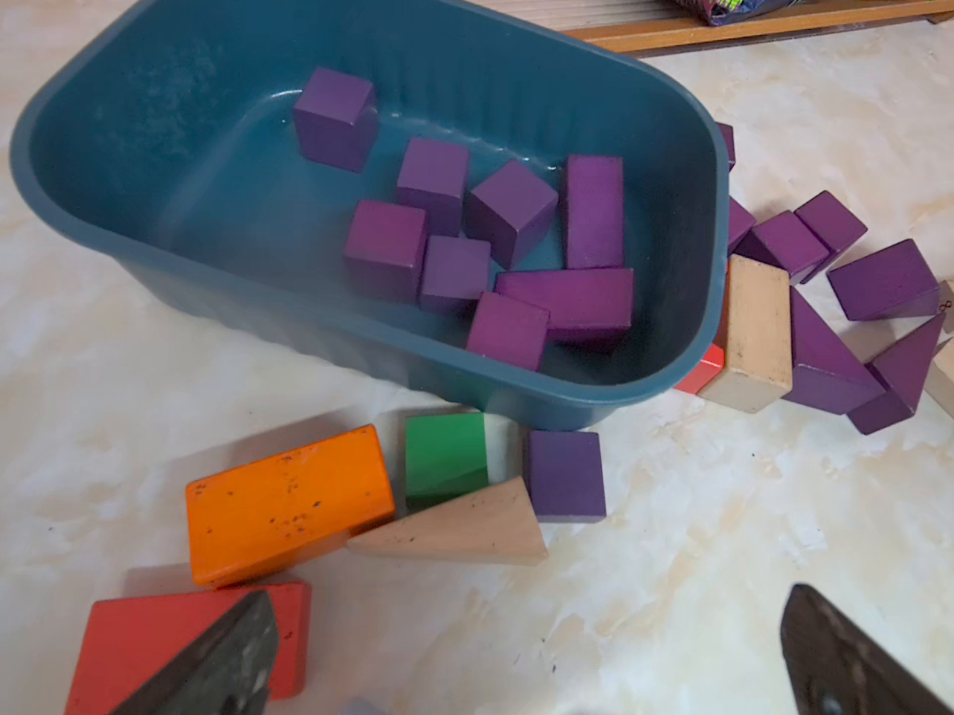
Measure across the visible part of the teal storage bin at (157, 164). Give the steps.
Physical span ≈ 24.4 cm
Edge pixels: (61, 70), (722, 290)
Apparent span = √((722 - 61)² + (290 - 70)²) = 697 px
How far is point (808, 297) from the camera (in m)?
0.267
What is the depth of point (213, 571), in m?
0.146
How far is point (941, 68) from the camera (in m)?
0.399
